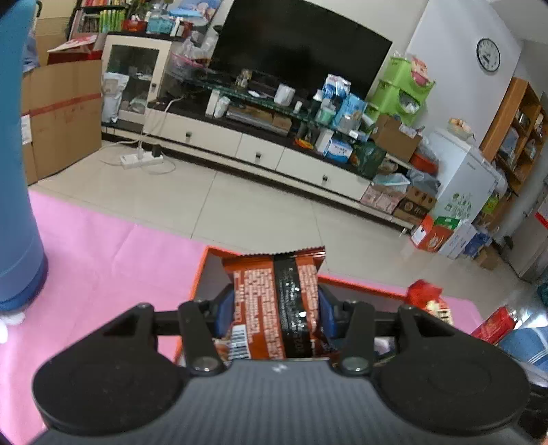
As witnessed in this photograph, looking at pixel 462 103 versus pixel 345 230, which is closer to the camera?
pixel 345 230

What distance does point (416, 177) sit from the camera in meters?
1.502

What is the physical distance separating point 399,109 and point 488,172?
0.865 m

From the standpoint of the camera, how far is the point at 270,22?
1185 mm

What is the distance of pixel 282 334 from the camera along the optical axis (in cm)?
12.0

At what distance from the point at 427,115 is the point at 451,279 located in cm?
136.5

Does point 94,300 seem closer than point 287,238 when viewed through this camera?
Yes

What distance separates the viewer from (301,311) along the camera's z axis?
0.413 feet

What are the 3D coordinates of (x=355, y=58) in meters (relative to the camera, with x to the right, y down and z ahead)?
(0.460, -1.070, 1.306)

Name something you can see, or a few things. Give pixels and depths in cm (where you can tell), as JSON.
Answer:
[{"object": "blue cylinder", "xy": [16, 170]}, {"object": "brown-orange snack packet", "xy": [274, 301], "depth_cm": 12.9}, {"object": "orange-rimmed tray", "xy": [200, 270], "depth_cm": 20.4}, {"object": "pink mat", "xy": [102, 246], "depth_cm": 28.5}, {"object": "TV cabinet", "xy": [260, 147], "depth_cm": 134.7}]

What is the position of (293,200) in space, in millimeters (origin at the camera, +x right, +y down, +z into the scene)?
(66, -165, 1493)

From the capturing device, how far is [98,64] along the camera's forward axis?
86.1 centimetres

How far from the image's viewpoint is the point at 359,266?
124.1 cm

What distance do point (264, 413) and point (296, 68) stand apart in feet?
5.517

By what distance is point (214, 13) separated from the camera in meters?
1.319

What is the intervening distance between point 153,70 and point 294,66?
0.867 m

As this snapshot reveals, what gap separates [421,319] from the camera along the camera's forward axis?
0.086 metres

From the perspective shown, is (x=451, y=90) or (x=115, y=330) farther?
(x=451, y=90)
